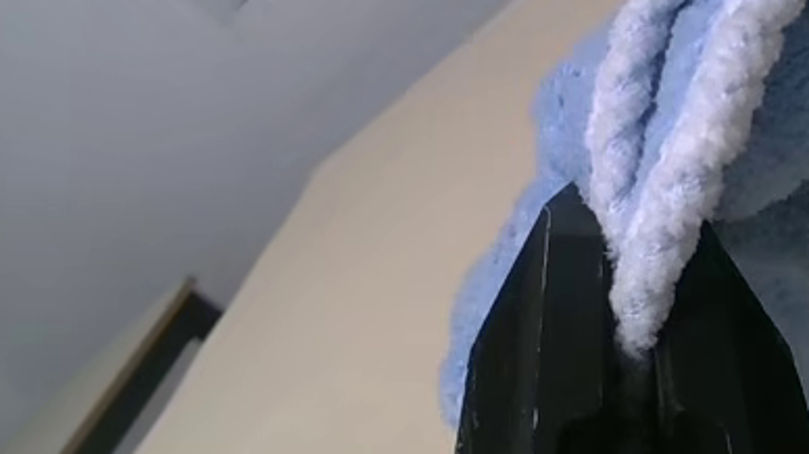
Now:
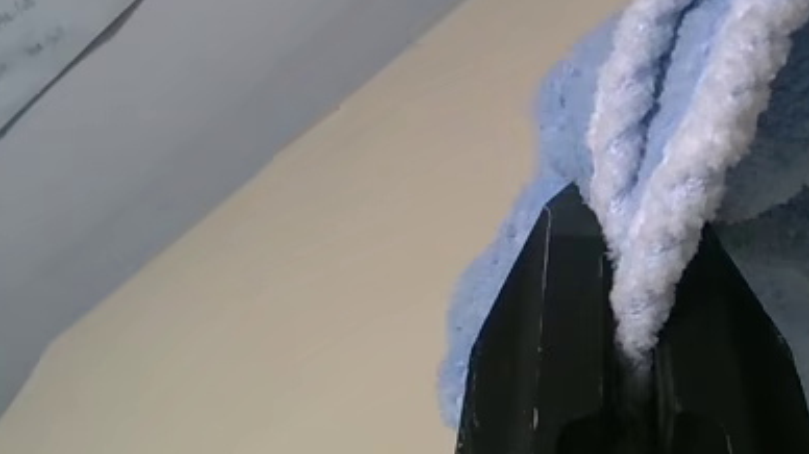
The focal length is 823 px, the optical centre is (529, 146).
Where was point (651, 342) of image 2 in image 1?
on the gripper
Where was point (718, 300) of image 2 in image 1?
on the gripper
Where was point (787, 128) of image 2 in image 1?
moved
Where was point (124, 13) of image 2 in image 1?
out of view
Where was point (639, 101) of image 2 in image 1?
moved
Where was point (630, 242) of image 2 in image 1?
moved
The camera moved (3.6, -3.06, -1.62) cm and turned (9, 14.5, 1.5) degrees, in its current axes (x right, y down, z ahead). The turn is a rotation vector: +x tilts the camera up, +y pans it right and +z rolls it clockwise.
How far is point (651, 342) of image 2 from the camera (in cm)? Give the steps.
Same point in image 1: it moves with the camera, so can't triangulate
Depth by eye: about 8.9 cm
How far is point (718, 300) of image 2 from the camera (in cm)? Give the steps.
Same point in image 1: it moves with the camera, so can't triangulate
Depth by eye: about 9.2 cm
